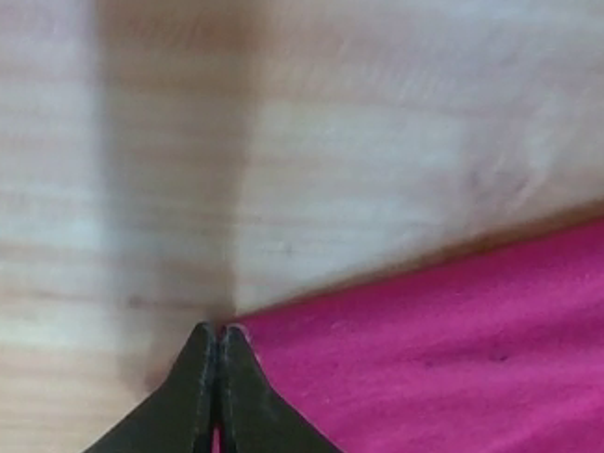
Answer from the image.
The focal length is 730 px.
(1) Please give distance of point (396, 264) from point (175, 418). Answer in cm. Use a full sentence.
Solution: The real-world distance between point (396, 264) and point (175, 418) is approximately 6.0 centimetres.
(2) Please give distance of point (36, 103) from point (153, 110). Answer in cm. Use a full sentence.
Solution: The real-world distance between point (36, 103) and point (153, 110) is approximately 1.9 centimetres.
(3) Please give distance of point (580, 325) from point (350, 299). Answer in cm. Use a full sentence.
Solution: The real-world distance between point (580, 325) and point (350, 299) is approximately 4.4 centimetres.
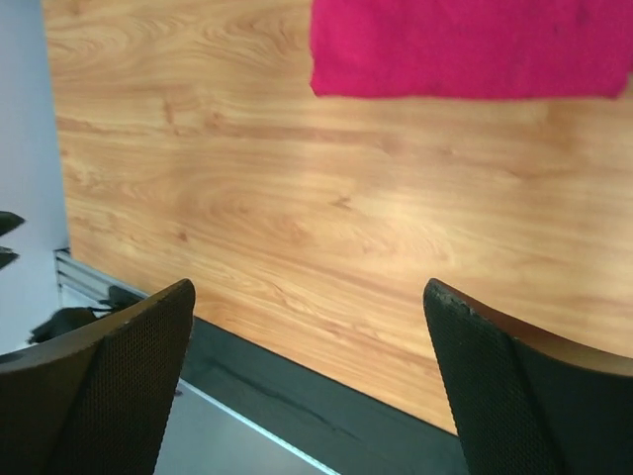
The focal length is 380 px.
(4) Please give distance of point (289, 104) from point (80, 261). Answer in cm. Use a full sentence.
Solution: The real-world distance between point (289, 104) and point (80, 261) is approximately 57.2 centimetres.
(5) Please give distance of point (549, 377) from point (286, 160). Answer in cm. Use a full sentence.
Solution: The real-world distance between point (549, 377) and point (286, 160) is approximately 36.4 centimetres.
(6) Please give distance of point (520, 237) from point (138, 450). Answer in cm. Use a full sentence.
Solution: The real-world distance between point (520, 237) and point (138, 450) is approximately 29.3 centimetres.
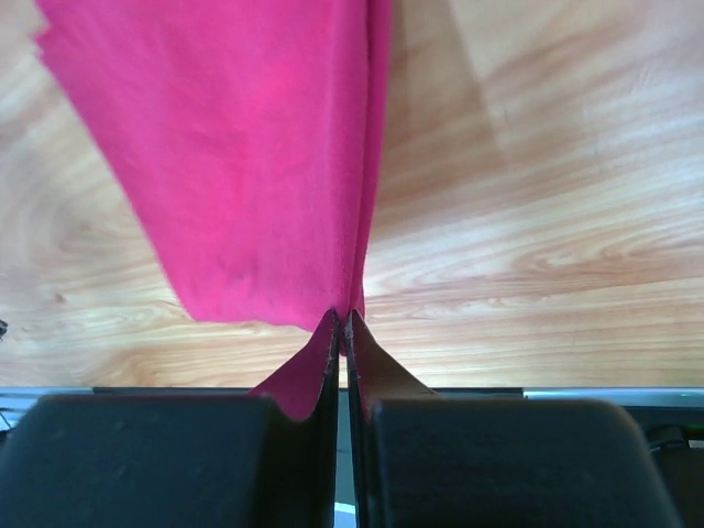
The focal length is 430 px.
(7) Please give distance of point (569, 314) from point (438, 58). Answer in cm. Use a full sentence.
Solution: The real-world distance between point (569, 314) and point (438, 58) is approximately 13.7 centimetres.
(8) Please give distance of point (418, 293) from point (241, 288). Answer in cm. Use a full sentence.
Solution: The real-world distance between point (418, 293) and point (241, 288) is approximately 12.3 centimetres.
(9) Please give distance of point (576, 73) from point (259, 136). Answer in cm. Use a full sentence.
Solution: The real-world distance between point (576, 73) and point (259, 136) is approximately 15.6 centimetres.
